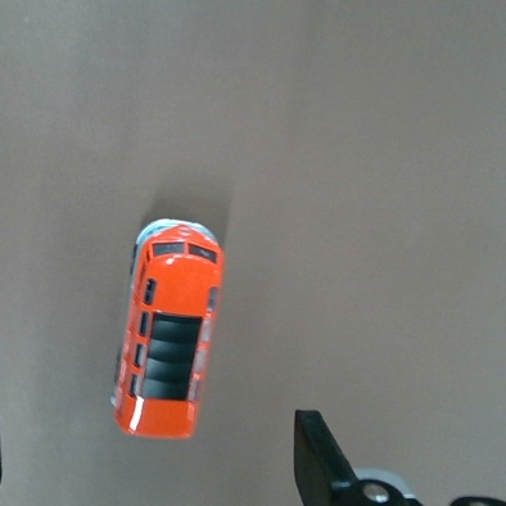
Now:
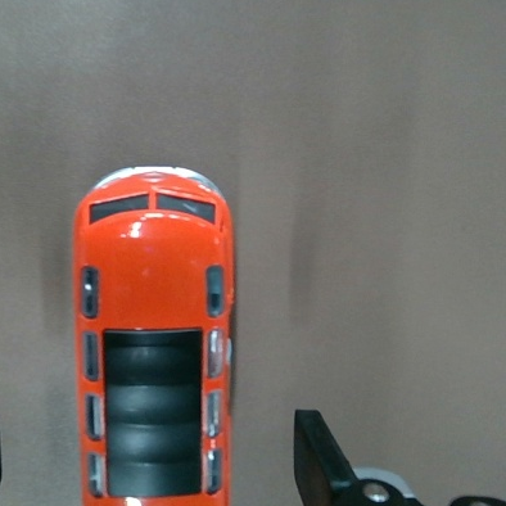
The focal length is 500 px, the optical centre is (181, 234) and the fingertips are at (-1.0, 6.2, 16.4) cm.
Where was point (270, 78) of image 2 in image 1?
[253, 177]
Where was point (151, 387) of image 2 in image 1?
[172, 343]
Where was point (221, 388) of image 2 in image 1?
[206, 348]
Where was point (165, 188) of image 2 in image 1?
[192, 240]
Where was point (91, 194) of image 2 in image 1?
[152, 237]
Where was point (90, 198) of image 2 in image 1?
[151, 239]
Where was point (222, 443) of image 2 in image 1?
[202, 376]
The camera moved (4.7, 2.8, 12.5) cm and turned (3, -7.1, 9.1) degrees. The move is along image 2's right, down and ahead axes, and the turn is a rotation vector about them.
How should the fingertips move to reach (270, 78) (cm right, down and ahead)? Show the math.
In image 1: (253, 177)
Lens distortion: small
Without the rotation = (253, 177) rotated by (-3, 7.1, -9.1) degrees = (309, 186)
Disparity in y = 186 − 78 = 108 px
Pixels from centre = 186 − 234 = -48 px
Depth = (focal length × move down − pixels from centre × move ahead) ÷ disparity = (500 × 2.8 − (-48) × 12.5) ÷ 108 = (1400 − (-600)) ÷ 108 = 2000 ÷ 108 = 18.5 cm
Right of the camera = (x − centre x) × depth ÷ focal length = (270 − 181) × 18.5 ÷ 500 = 3.3 cm
Down from the camera = (y − centre y) × depth ÷ focal length = (78 − 234) × 18.5 ÷ 500 = -5.8 cm
From the fingertips = (right, down, depth) − fingertips = (3.3, -5.8, 18.5) − (-1.0, 6.2, 16.4) = (4.3, -12.0, 2.1) cm
Would closing now pinch that exact spot? no
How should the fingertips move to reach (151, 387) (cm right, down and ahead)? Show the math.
In image 1: (172, 343)
Lens distortion: small
Without the rotation = (172, 343) rotated by (-3, 7.1, -9.1) degrees = (254, 367)
Disparity in x = 254 − 151 = 103 px
Pixels from centre = 254 − 181 = 73 px
Depth = (focal length × move right − pixels from centre × move ahead) ÷ disparity = (500 × 4.7 − 73 × 12.5) ÷ 103 = (2350 − 912.5) ÷ 103 = 1437.5 ÷ 103 = 14.0 cm
Right of the camera = (x − centre x) × depth ÷ focal length = (151 − 181) × 14.0 ÷ 500 = -0.8 cm
Down from the camera = (y − centre y) × depth ÷ focal length = (387 − 234) × 14.0 ÷ 500 = 4.3 cm
From the fingertips = (right, down, depth) − fingertips = (-0.8, 4.3, 14.0) − (-1.0, 6.2, 16.4) = (0.2, -1.9, -2.4) cm
Would closing now pinch that exact spot? no
